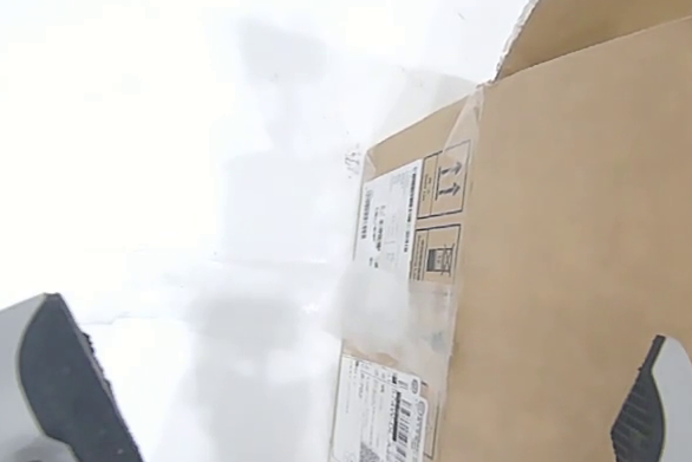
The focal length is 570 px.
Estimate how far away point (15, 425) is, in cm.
8.5
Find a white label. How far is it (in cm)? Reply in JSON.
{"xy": [389, 203], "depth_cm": 34.1}
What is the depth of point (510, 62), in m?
0.243
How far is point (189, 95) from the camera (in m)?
0.354
